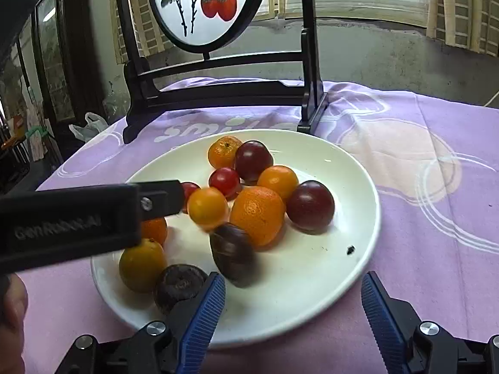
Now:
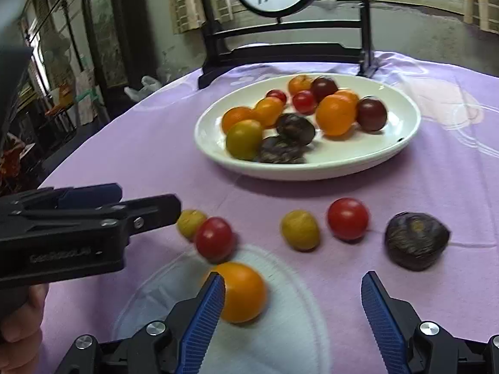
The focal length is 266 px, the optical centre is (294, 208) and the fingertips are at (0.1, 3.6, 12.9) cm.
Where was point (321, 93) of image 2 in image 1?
[248, 166]
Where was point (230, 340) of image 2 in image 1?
out of view
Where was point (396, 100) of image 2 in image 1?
[348, 176]
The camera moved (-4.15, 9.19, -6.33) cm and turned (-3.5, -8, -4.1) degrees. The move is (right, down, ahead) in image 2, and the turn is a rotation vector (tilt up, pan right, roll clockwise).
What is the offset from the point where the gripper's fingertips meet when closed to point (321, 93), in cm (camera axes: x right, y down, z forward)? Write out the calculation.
Match in image 1: (248, 166)
Lens distortion: too large to triangulate
Depth ≈ 31.7 cm
Right of the camera ≈ 3.6 cm
Down from the camera ≈ -14.9 cm
Offset = (right, down, depth) - fingertips = (3.6, -14.9, 31.7) - (0.1, 3.6, 12.9) = (3.5, -18.5, 18.8) cm
Between the fingers? no
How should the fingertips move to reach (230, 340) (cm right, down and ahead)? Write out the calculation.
Match in image 1: out of view, so can't triangulate
Depth ≈ 14.5 cm
Right of the camera ≈ -3.9 cm
Down from the camera ≈ 8.1 cm
Offset = (right, down, depth) - fingertips = (-3.9, 8.1, 14.5) - (0.1, 3.6, 12.9) = (-4.0, 4.5, 1.6) cm
Between the fingers? no
